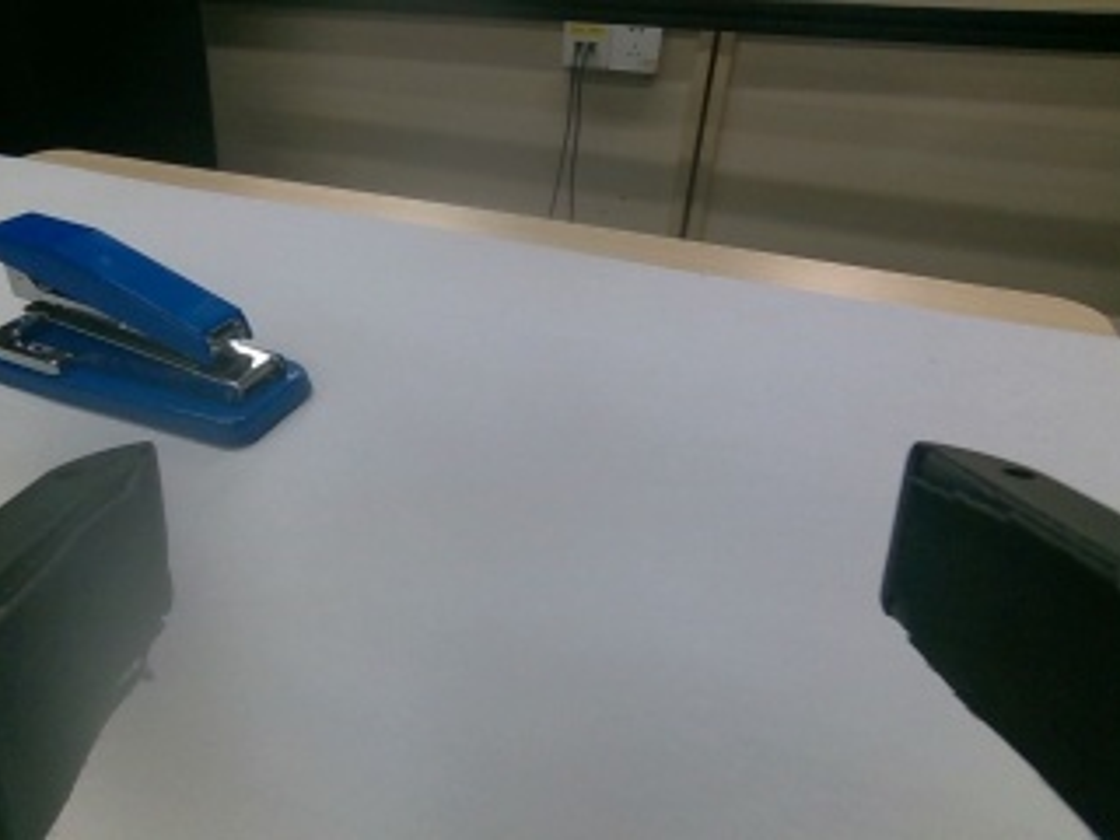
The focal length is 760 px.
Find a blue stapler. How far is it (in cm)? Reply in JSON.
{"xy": [127, 344], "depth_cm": 28.5}
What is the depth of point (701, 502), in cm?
24.4
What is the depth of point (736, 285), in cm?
38.4
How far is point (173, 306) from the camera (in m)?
0.274
